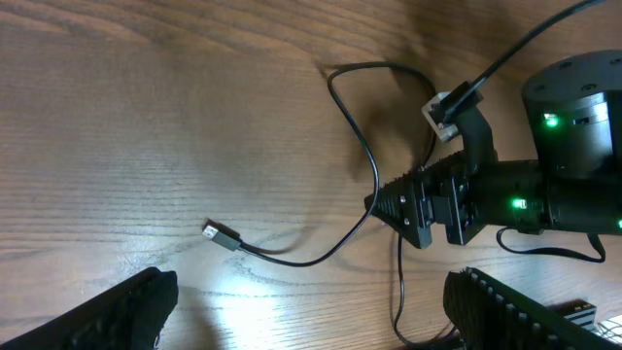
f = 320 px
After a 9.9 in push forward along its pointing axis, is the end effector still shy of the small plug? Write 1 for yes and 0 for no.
0
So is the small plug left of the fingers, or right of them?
left
